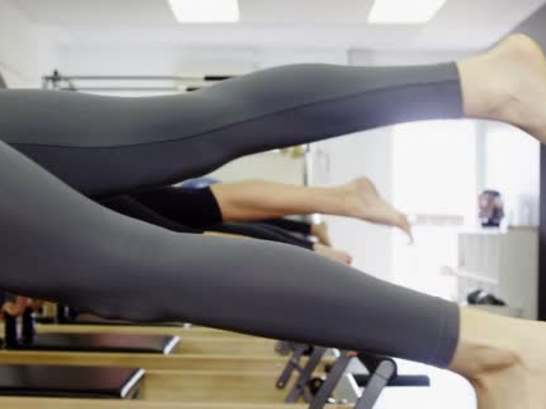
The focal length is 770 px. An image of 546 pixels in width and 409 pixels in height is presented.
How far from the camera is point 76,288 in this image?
0.74 metres

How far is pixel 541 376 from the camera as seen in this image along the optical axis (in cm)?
86

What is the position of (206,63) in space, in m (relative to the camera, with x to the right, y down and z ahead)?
(-0.64, -1.35, 7.32)

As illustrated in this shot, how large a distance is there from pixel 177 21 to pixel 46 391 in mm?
4856

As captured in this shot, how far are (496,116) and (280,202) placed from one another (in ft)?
4.06

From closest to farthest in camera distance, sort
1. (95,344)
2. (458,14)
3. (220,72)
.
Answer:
(95,344), (458,14), (220,72)

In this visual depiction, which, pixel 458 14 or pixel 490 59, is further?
pixel 458 14

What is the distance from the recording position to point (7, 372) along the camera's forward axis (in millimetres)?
1986

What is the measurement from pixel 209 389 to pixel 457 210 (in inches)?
240

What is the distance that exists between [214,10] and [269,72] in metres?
4.99

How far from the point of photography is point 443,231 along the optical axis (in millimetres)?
7879

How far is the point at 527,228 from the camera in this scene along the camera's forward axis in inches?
216

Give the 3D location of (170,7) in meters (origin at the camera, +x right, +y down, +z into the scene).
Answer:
(-0.77, -1.49, 5.74)

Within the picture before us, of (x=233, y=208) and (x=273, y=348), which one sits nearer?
(x=233, y=208)

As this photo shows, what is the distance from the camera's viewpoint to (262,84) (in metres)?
1.02

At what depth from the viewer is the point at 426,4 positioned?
5508 millimetres

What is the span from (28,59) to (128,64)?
4.40 ft

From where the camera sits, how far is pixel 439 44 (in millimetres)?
7167

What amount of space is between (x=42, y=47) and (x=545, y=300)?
4584 mm

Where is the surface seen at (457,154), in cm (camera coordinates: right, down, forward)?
(184, -51, 776)

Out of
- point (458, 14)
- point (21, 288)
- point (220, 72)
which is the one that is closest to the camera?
point (21, 288)

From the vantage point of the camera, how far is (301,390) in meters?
2.05

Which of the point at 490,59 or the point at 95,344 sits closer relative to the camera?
the point at 490,59
